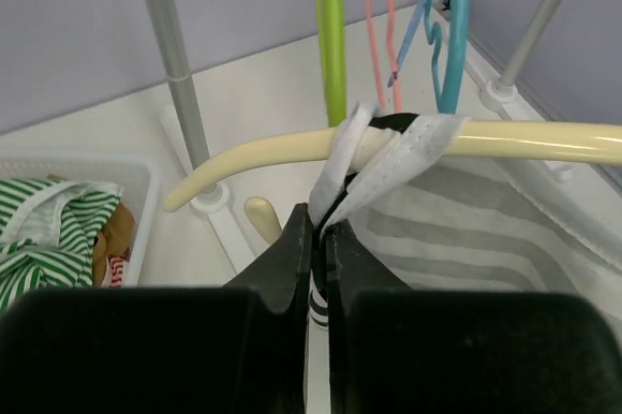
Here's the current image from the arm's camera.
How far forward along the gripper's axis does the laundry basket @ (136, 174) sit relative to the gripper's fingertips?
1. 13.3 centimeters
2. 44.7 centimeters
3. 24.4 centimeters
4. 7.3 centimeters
3
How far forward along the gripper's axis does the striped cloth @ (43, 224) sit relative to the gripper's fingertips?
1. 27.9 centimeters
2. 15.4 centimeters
2
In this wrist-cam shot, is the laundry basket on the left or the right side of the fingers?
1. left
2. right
1
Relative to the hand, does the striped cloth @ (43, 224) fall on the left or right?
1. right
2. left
2
